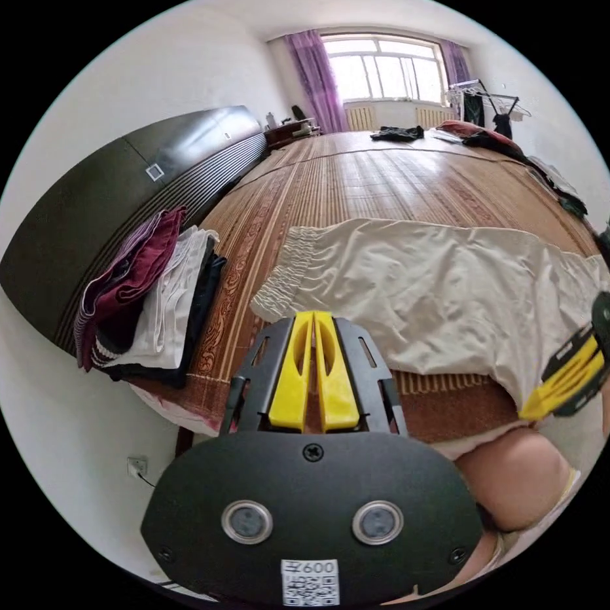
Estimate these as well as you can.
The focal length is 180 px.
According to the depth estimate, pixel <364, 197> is 53.4 cm from the camera.
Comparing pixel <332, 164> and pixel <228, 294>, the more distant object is pixel <332, 164>.
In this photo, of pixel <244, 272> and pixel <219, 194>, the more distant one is pixel <219, 194>.
